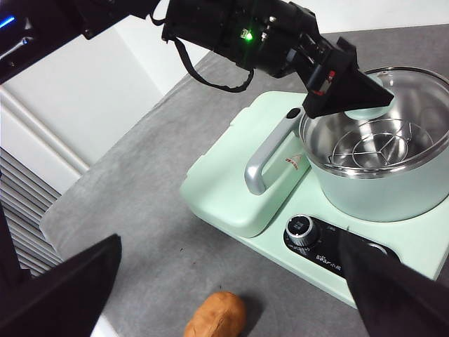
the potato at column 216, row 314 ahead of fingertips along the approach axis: 183 mm
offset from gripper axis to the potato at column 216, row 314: Left: 17 mm, then down: 226 mm
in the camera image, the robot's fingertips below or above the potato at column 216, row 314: Above
